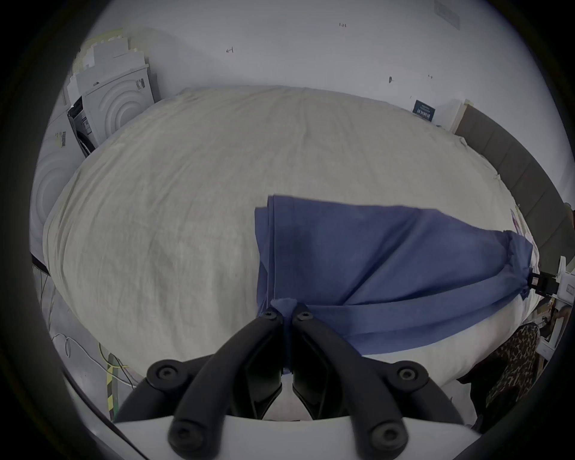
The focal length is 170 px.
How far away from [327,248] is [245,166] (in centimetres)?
15.8

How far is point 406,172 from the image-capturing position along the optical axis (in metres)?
0.252

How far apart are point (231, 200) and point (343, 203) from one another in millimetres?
130

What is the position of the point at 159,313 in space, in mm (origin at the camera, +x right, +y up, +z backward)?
(-115, -74, -111)

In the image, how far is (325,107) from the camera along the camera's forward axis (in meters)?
0.414

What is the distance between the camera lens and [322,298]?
0.130m

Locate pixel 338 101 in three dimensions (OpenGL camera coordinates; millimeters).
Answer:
(189, 488, -503)

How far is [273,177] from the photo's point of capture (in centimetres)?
20.9

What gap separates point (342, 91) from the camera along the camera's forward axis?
0.762 meters

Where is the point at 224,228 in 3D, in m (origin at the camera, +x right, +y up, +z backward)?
(-0.064, 0.002, -0.163)

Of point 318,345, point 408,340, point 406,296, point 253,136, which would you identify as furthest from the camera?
point 253,136

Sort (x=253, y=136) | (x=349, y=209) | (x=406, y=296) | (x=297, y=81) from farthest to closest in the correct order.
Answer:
(x=297, y=81) > (x=253, y=136) > (x=349, y=209) > (x=406, y=296)

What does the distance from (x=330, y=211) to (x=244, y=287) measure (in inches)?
4.45

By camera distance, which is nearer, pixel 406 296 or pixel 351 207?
pixel 406 296

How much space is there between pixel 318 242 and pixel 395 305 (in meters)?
0.091

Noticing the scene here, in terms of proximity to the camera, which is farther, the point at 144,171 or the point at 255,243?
the point at 144,171

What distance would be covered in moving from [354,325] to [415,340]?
0.230 feet

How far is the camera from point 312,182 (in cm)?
20.8

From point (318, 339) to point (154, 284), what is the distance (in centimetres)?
15.3

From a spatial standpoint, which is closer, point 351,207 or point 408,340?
point 408,340

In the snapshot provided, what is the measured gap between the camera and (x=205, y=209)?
6.91 inches

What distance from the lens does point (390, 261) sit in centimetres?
14.2

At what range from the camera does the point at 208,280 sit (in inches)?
5.25
